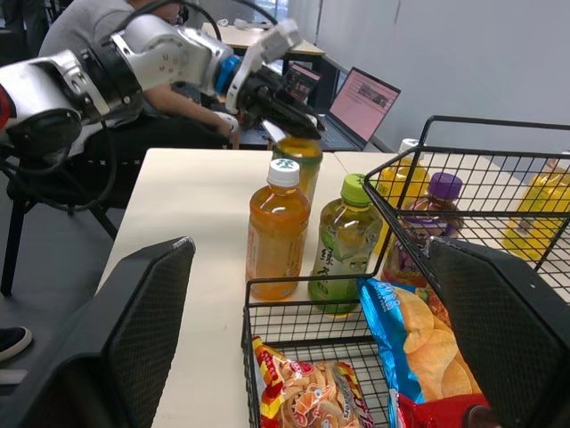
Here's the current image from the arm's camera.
- grip width for the white cap @ 283,169 (centimeters): 2.9
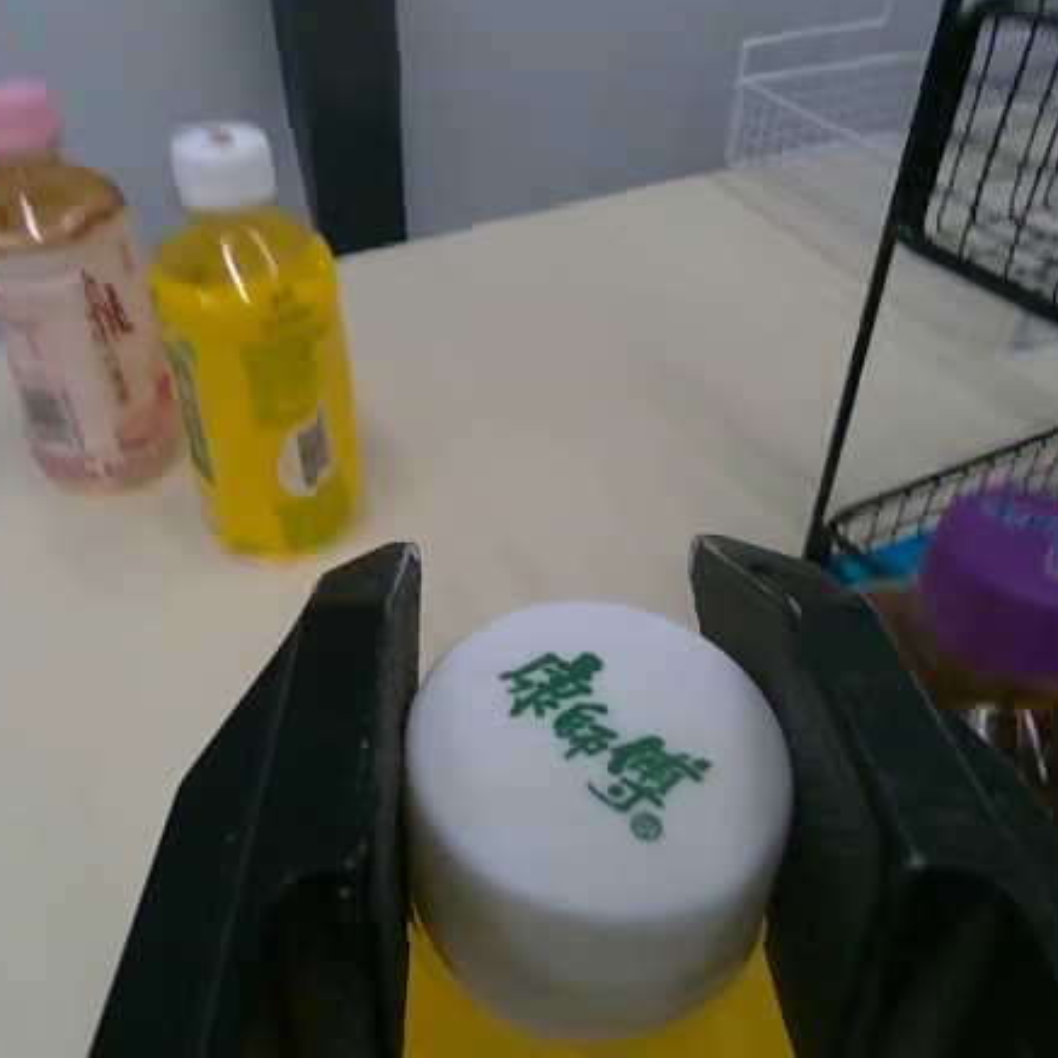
- grip width for the yellow juice bottle @ 243,284 (centimeters): 5.7
